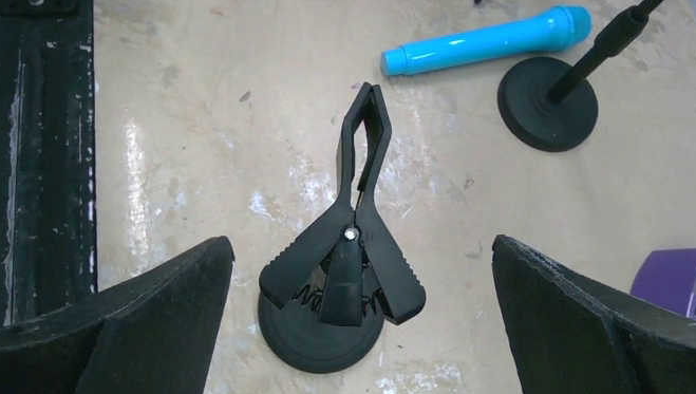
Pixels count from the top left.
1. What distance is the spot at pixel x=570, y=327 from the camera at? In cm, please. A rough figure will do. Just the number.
9
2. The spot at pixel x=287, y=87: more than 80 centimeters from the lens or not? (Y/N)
N.
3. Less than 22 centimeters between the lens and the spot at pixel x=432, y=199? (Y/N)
N.
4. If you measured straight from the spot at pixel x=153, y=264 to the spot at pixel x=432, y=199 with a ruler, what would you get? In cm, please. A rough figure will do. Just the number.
26
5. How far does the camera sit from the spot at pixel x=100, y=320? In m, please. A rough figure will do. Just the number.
0.08
